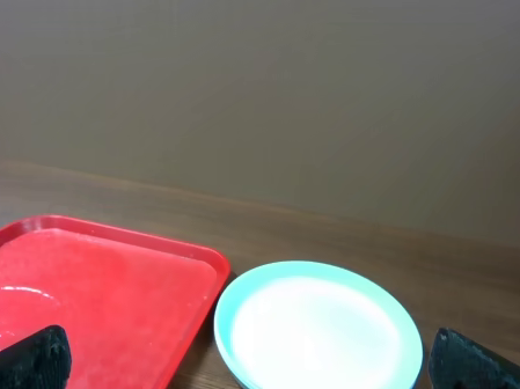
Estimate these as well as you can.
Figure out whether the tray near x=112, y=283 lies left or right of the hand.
Left

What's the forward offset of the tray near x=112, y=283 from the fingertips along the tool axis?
10 in

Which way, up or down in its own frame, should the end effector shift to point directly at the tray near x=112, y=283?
Down

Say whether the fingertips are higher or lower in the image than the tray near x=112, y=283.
Lower

